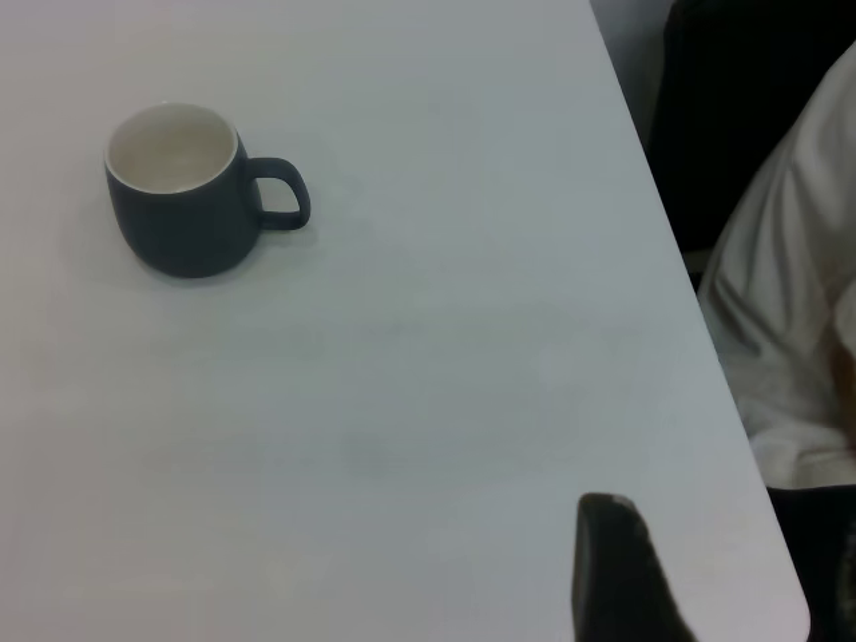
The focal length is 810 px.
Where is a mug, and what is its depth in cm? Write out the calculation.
Pixel: (185, 197)
Edges: (154, 106), (242, 258)
Size in the image = sqrt((242 - 154)^2 + (258 - 106)^2) = 176 px
Physical size ≈ 11.5 cm
Distance from the camera = focal length * physical size / size in the image = 810 * 11.5 / 176 = 52.9 cm
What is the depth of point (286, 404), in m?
0.522
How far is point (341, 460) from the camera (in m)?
0.503
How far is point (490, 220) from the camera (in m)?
0.612
